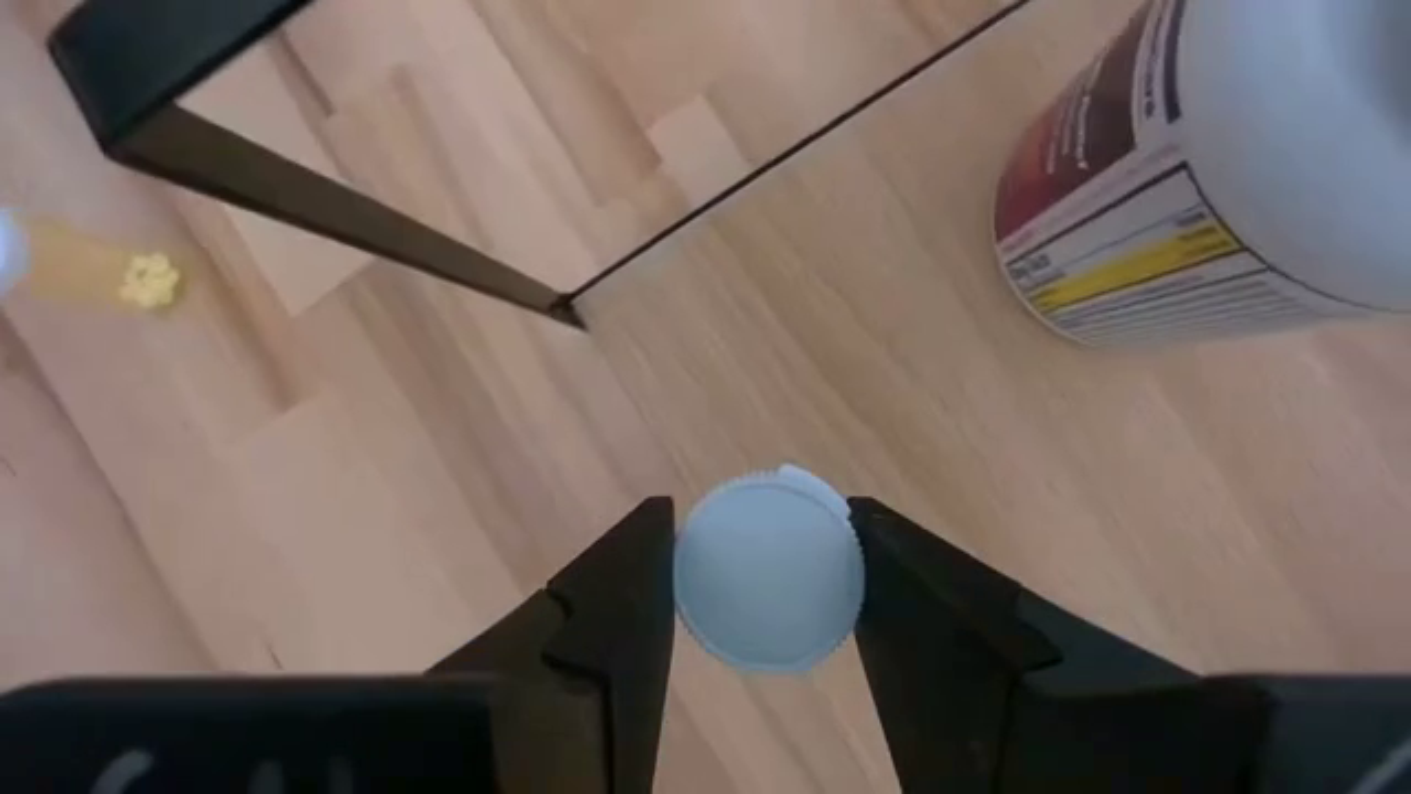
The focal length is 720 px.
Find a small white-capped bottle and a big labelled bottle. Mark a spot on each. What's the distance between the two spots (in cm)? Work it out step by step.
Small white-capped bottle: pixel (770, 572), depth ~ 9.8 cm
Big labelled bottle: pixel (1202, 166), depth ~ 9.2 cm
Offset across the image ~ 7.8 cm
Depth offset = 9.8 - 9.2 = 0.6 cm
Distance = sqrt(offset across the image**2 + depth offset**2) = sqrt(7.8**2 + 0.6**2) = 7.8 cm
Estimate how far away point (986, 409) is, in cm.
18.3
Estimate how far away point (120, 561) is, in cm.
25.9
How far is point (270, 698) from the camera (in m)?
0.034
